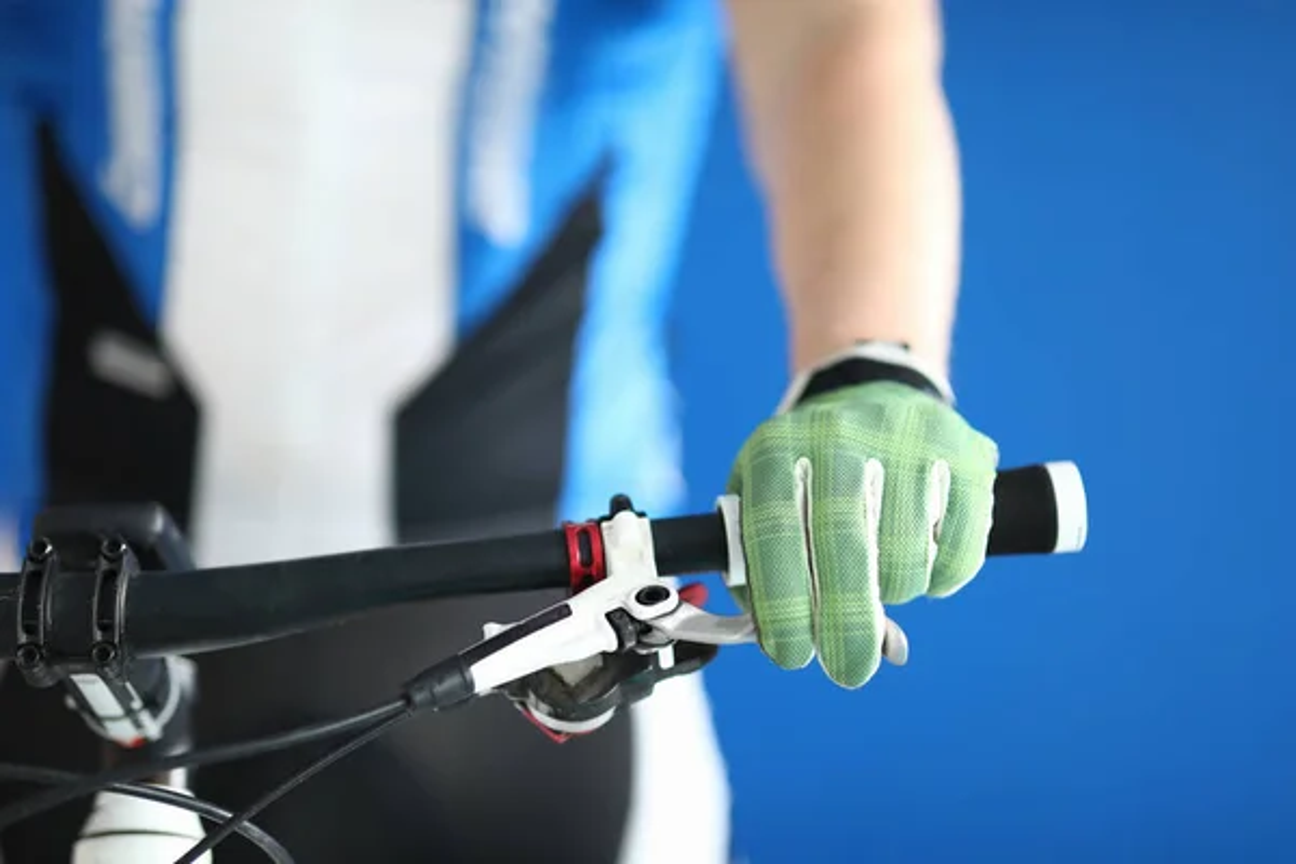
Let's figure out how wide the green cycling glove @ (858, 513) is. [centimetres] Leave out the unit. 9
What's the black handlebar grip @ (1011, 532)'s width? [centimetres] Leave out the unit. 3
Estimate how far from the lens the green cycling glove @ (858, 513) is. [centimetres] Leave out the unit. 68
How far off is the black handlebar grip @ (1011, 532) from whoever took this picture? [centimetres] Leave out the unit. 69
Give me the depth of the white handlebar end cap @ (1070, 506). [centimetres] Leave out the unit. 68
